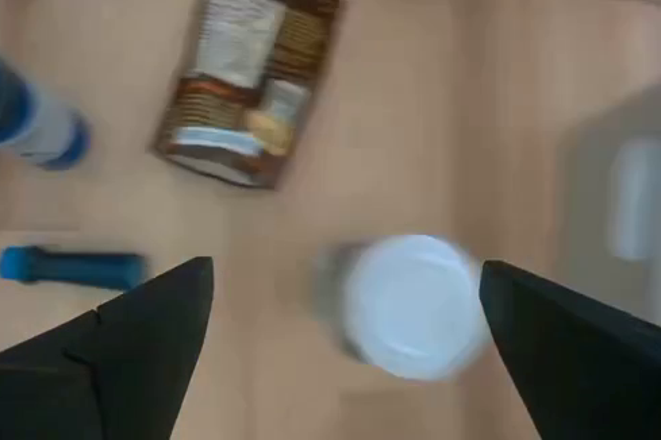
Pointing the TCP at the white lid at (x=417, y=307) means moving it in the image down.
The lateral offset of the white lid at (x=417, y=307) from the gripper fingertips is 2.1 cm right.
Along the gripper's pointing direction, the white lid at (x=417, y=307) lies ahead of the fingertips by 1.9 cm.
